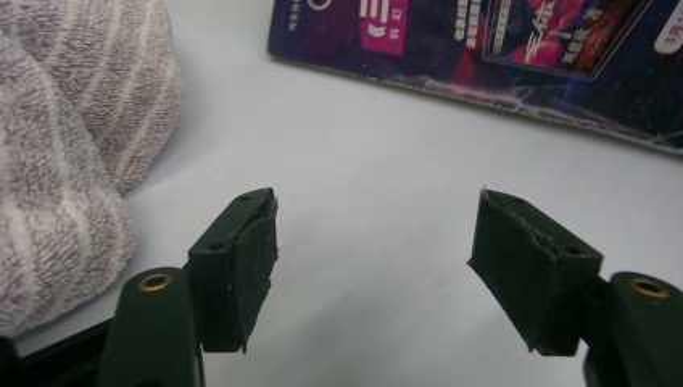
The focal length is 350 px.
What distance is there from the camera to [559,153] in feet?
0.598

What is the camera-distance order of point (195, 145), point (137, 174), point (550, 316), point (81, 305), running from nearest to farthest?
point (550, 316), point (81, 305), point (137, 174), point (195, 145)

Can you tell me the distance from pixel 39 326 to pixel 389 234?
131 mm

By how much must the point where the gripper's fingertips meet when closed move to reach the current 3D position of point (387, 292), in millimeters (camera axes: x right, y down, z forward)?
(8, 30, 20)

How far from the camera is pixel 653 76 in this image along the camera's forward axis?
0.549ft

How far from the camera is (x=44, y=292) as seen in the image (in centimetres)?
10.0

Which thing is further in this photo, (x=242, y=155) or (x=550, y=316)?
(x=242, y=155)

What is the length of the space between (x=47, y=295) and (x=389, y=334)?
10.7 cm

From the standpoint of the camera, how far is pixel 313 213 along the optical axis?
0.153 meters

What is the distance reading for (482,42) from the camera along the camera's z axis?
0.184 meters

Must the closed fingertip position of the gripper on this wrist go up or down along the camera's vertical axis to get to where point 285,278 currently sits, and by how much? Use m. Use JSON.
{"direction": "down", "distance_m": 0.025}

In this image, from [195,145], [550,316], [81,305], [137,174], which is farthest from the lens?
[195,145]

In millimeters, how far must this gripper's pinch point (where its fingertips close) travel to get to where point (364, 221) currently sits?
39

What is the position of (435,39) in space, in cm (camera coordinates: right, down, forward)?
(5.1, -8.4, 19.0)

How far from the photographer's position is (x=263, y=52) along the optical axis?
22.6 cm

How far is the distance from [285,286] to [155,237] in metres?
0.059

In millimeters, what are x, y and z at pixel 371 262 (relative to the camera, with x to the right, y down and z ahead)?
(12, 27, 141)

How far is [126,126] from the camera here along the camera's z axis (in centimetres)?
14.5

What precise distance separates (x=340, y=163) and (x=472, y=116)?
3.29 inches

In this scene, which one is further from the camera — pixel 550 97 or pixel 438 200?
pixel 550 97

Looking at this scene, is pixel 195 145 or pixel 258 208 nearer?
pixel 258 208

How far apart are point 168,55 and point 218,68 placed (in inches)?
2.18

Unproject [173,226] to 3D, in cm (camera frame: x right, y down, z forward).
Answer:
(-7.1, 1.4, 14.7)

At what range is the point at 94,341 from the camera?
0.205 ft

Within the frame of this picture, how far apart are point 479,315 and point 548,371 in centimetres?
2.7

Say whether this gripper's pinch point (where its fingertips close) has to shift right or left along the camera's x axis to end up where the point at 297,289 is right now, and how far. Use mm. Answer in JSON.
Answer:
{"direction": "left", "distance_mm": 26}

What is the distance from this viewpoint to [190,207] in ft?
0.501
